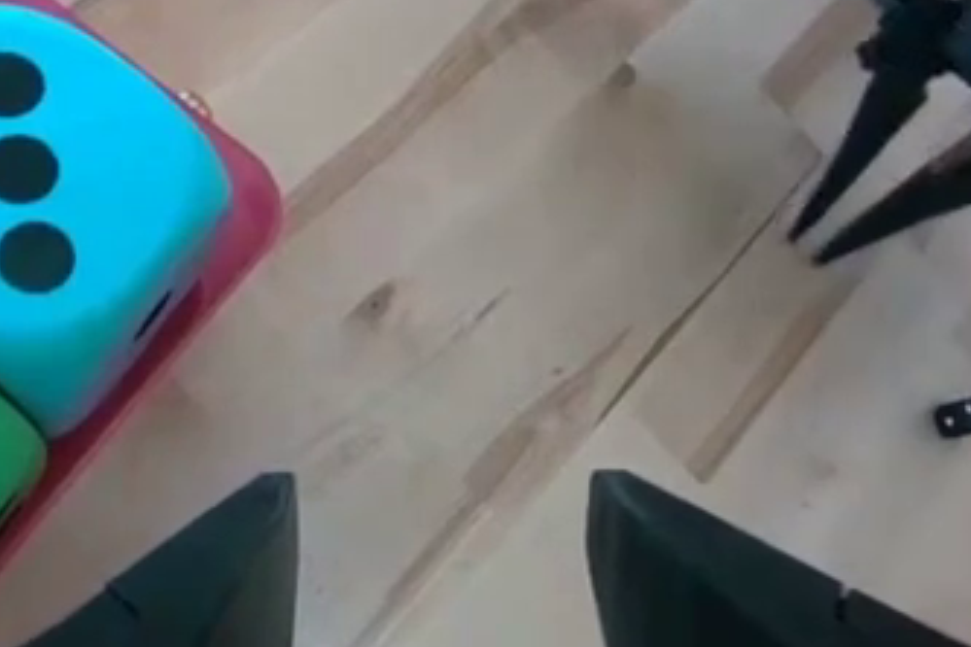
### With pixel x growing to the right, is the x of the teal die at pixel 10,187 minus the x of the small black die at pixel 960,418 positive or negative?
Negative.

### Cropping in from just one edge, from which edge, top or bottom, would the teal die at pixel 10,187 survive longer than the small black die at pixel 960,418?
Bottom.

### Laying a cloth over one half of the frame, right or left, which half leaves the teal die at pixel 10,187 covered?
Left.

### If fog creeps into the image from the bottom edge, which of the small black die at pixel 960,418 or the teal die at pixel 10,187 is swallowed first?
The small black die.

